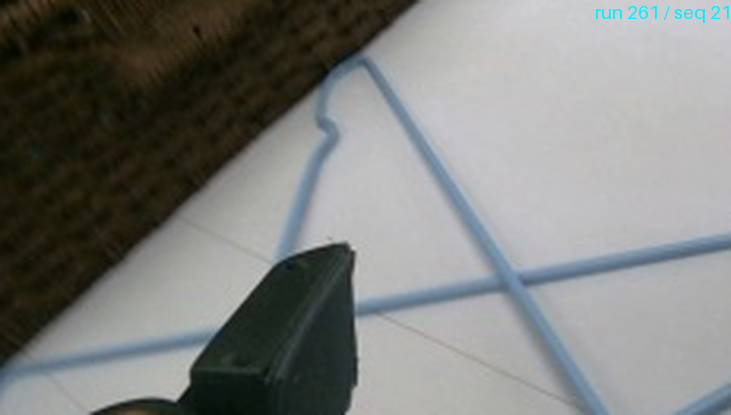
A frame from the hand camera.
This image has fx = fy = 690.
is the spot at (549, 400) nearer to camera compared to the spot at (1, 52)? yes
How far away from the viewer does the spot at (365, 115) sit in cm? 36.5 centimeters
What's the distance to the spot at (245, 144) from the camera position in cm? 38.6 centimeters
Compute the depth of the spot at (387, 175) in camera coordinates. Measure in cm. 32.1 centimeters
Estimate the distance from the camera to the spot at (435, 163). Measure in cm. 31.0 centimeters
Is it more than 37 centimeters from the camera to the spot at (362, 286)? no
